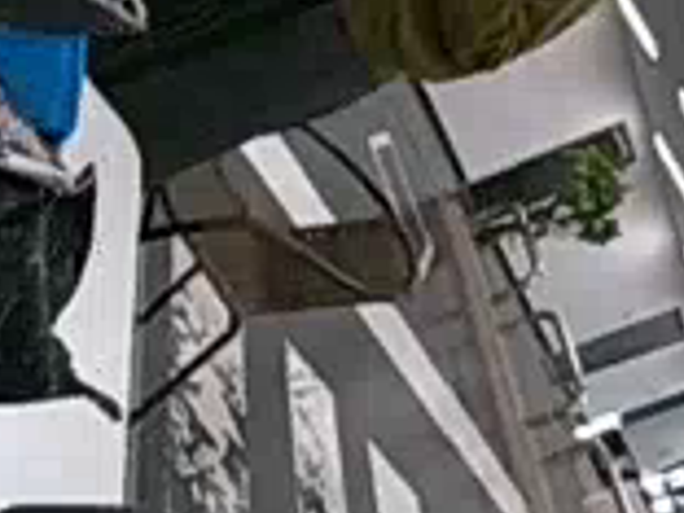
How far back from the lens is the point at (409, 243) (feet)?
Roughly 7.1 feet from the viewpoint.
Does the point at (409, 431) lie beyond 11 feet of the camera? Return a boolean.
True
Tell me how far into the scene the point at (392, 427) sits, measured from the camera. (Unit: feet)
Depth: 14.7 feet.
Is the point at (120, 445) farther from the camera than the point at (462, 374), or is it the other way around?
The point at (462, 374) is the more distant one.
From where the camera sits, does the point at (317, 247) lie nearer than the point at (642, 502)? Return a boolean.
True
How far is the point at (462, 374) located from the point at (120, 445) (feet)?
About 21.0 feet apart.
What distance separates the point at (392, 427) from the point at (409, 243) (feet)?
roughly 8.0 feet
